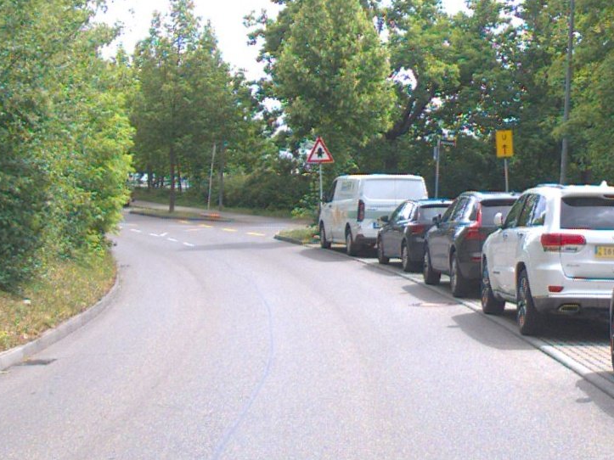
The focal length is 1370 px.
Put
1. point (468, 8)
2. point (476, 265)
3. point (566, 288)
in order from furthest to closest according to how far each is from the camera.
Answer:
1. point (468, 8)
2. point (476, 265)
3. point (566, 288)

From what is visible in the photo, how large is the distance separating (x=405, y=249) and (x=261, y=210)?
33.1 m

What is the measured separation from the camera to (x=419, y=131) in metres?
62.8

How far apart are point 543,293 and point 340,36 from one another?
89.2ft

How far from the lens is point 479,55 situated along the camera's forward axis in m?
58.3

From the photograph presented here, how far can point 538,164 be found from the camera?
6707 centimetres

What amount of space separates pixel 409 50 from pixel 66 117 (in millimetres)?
39593

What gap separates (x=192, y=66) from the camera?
58550 mm

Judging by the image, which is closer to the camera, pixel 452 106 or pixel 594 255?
pixel 594 255

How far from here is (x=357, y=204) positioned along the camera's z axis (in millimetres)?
33724

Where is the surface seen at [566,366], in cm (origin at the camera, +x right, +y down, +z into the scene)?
(257, 129, 1347)

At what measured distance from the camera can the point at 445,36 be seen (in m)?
59.0

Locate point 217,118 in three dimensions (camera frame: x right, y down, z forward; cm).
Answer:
(-377, -459, 5961)

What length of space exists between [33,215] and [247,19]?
47.2 metres

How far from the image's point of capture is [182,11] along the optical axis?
195ft

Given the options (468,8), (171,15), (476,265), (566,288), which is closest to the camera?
(566,288)

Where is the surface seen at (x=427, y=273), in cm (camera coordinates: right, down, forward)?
(221, 76, 2501)

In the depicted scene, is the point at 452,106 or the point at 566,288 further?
the point at 452,106

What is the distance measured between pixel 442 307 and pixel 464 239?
1515 millimetres

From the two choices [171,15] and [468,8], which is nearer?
[171,15]

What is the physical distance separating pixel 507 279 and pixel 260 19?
48.2 m

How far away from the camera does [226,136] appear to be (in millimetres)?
60264

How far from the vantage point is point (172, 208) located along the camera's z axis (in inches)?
2376
